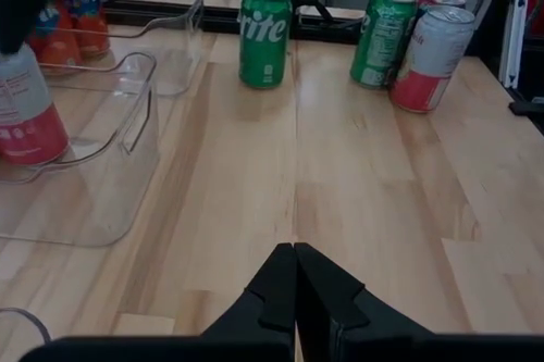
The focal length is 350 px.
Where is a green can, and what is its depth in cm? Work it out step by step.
Pixel: (261, 74)
Edge pixels: (240, 44), (286, 44)
Size in the image = 286 - 240 = 46 px
Real size ≈ 6.1 cm
Depth = focal length * real size / size in the image = 350 * 6.1 / 46 = 46.4 cm
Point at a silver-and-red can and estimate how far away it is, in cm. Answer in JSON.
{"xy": [0, 80], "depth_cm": 29.2}
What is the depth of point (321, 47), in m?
0.622
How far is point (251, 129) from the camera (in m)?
0.440
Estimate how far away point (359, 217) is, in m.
0.351
